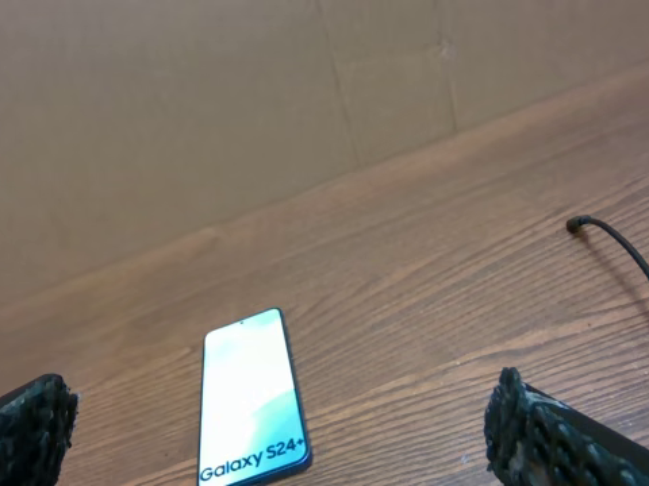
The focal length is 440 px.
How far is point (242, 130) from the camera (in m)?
0.586
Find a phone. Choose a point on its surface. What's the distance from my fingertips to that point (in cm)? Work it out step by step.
Where the fingertips would meet: at (282, 399), depth ≈ 9.5 cm
Phone: at (253, 443), depth ≈ 28.5 cm
Ahead = object depth - fingertip depth = 28.5 - 9.5 = 19.0 cm
Right of the fingertips ≈ -2.0 cm
Down from the fingertips ≈ 9.6 cm
Total distance = √(ahead² + right² + down²) = √(19.0² + (-2.0)² + 9.6²) = 21.4 cm
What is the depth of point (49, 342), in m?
0.503
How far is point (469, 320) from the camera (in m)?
0.322
